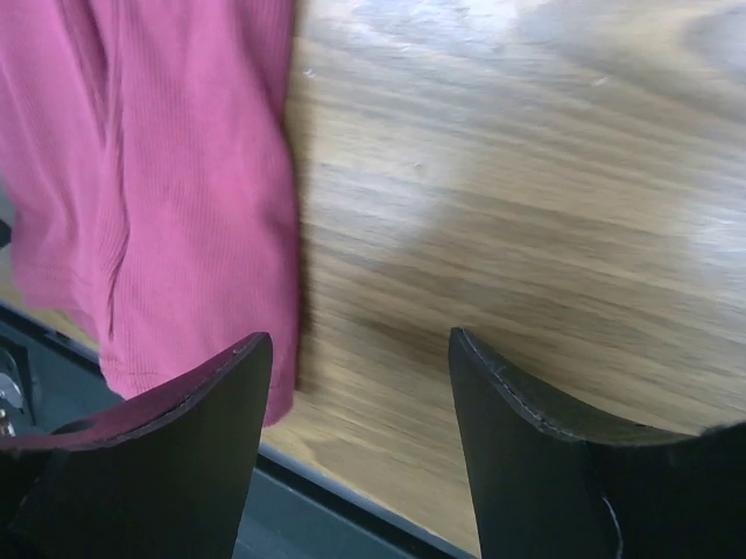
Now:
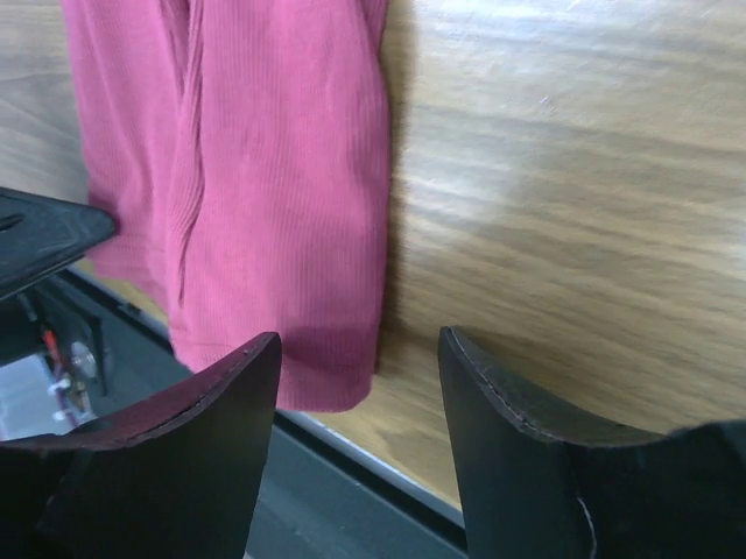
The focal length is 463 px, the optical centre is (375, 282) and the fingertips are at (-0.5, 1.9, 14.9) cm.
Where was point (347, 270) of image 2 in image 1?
[265, 303]
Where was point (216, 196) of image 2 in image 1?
[141, 238]
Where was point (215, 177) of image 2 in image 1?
[139, 221]
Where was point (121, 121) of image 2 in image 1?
[42, 161]
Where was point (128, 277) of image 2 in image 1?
[55, 306]
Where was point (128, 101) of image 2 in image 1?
[48, 144]
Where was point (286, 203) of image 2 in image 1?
[206, 245]
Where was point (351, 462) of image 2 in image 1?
[284, 470]
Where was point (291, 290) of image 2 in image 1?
[215, 322]
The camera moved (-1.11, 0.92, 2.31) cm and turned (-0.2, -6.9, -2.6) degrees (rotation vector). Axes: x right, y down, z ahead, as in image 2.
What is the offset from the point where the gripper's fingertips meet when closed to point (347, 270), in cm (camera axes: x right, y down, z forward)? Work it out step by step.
Same point in image 1: (265, 303)
Lens distortion: small
Without the rotation = (265, 303) rotated by (0.2, 6.9, 2.6) degrees = (322, 297)
Shift in y = 297 - 270 = 27 px
Pixels from centre = 297 - 282 = 15 px
Depth = (focal length × move down - pixels from centre × move ahead) / shift = (463 × 0.92 - 15 × 2.31) / 27 = (425.96 - 34.65) / 27 = 391.31 / 27 = 14.5 cm
Right of the camera = (x - centre x) × depth / focal length = (347 - 375) × 14.5 / 463 = -0.9 cm
Down from the camera = (y - centre y) × depth / focal length = (270 - 282) × 14.5 / 463 = -0.4 cm
Offset = (right, down, depth) - fingertips = (-0.9, -0.4, 14.5) - (-0.5, 1.9, 14.9) = (-0.4, -2.3, -0.4) cm
If I closed now, would that point be between the fingertips? maybe
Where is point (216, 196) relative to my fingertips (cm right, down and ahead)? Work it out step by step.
Same point in image 1: (141, 238)
Lens distortion: small
Without the rotation = (141, 238) rotated by (0.2, 6.9, 2.6) degrees = (209, 230)
Shift in y = 230 - 196 = 34 px
Pixels from centre = 230 - 282 = -52 px
Depth = (focal length × move down - pixels from centre × move ahead) / shift = (463 × 0.92 - (-52) × 2.31) / 34 = (425.96 - (-120.12)) / 34 = 546.08 / 34 = 16.1 cm
Right of the camera = (x - centre x) × depth / focal length = (216 - 375) × 16.1 / 463 = -5.5 cm
Down from the camera = (y - centre y) × depth / focal length = (196 - 282) × 16.1 / 463 = -3.0 cm
Offset = (right, down, depth) - fingertips = (-5.5, -3.0, 16.1) - (-0.5, 1.9, 14.9) = (-5.0, -4.9, 1.2) cm
If I closed now, would that point be between the fingertips? no
